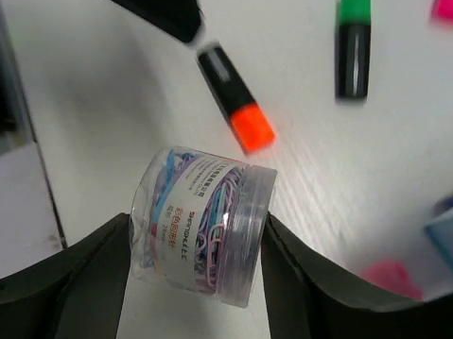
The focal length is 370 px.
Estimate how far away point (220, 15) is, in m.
0.352
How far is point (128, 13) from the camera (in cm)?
36.2
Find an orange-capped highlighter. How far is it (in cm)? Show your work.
Location: (251, 125)
Endpoints: (220, 105), (248, 90)
Apparent span = sqrt((248 - 220)**2 + (105 - 90)**2) = 32 px
Real span ~ 2.6 cm
Distance from the camera = focal length * real span / apparent span = 370 * 2.6 / 32 = 30.1 cm
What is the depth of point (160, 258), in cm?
14.2
